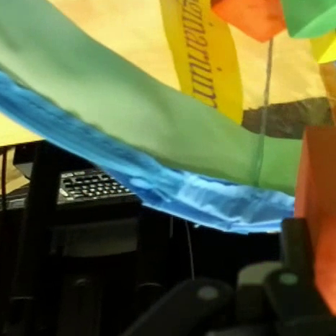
[request] Which of the spot at (269,30) and the spot at (314,188) is the camera farther from?
[reply] spot at (269,30)
[request] what is distance of the spot at (257,169) to the camera
Use centimetres. Just the number.
[reply] 25.3
[request] How far away does the spot at (242,133) sit from the point where this was shot (centimetres)? Just the number.
[reply] 25.6
[request] What depth would a depth sensor at the camera report for the spot at (20,332) (centimetres)? Just the number.
[reply] 107.2
[request] Report the depth value at the spot at (113,233). Use centimetres. Just the number.
[reply] 106.9
[request] Please verify whether the lens is less than 50 cm from the spot at (277,252). Return a boolean.
[reply] false
